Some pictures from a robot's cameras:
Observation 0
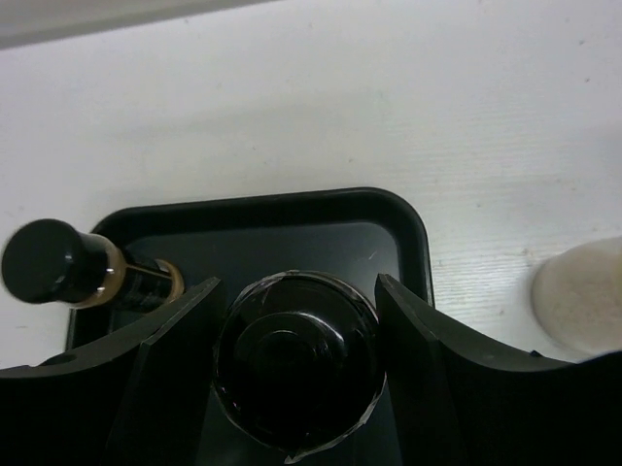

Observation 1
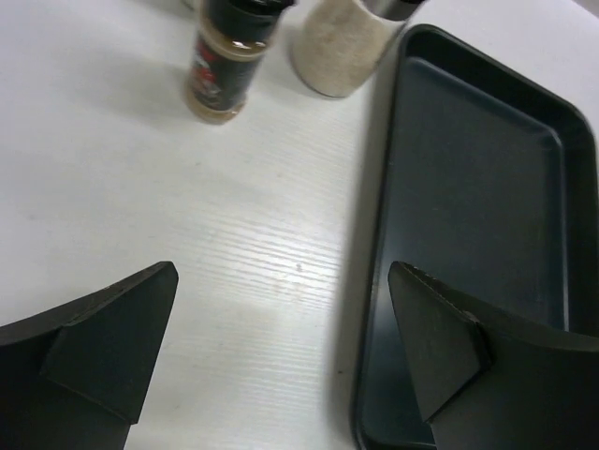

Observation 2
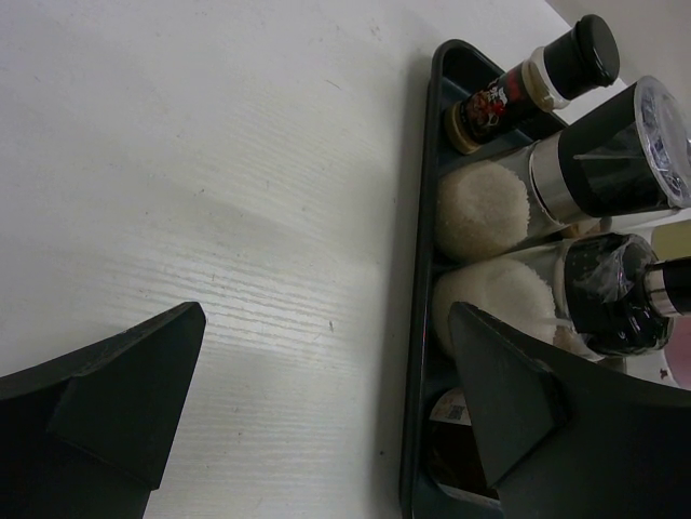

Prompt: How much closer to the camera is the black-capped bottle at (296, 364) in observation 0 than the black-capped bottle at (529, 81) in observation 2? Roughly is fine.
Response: 6 inches.

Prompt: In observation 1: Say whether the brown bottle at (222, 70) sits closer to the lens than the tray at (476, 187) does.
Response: Yes.

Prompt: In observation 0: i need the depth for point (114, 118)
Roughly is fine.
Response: Roughly 13 inches.

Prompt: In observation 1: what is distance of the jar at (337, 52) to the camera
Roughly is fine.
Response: Roughly 9 inches.

